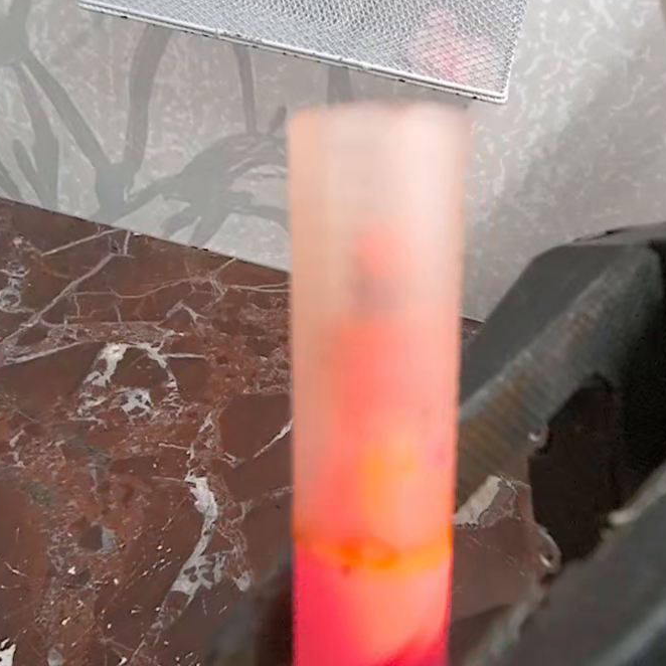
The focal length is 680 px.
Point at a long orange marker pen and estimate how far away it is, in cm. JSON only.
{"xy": [356, 537], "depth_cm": 6.3}
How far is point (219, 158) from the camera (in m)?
0.69
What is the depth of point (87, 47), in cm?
66.1
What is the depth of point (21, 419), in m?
0.45
